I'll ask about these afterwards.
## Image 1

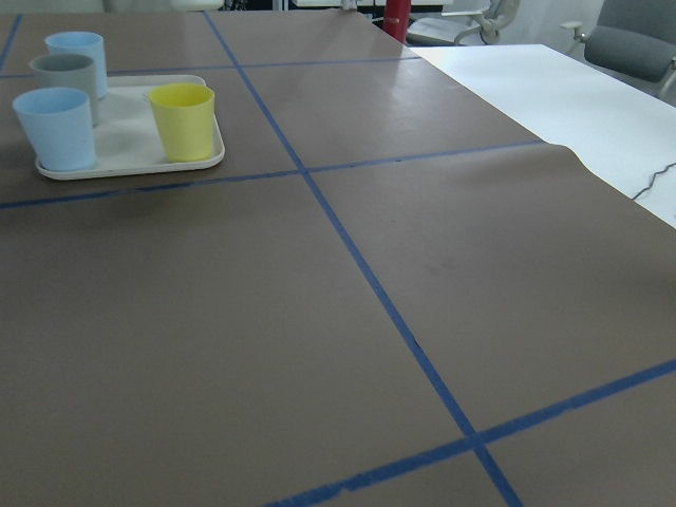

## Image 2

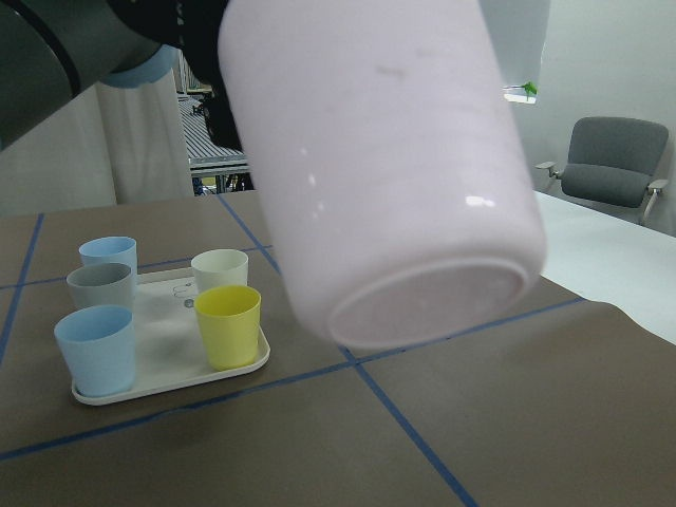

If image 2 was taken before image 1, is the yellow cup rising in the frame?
Yes.
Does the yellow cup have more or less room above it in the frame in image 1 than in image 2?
Less.
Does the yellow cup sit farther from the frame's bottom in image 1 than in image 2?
Yes.
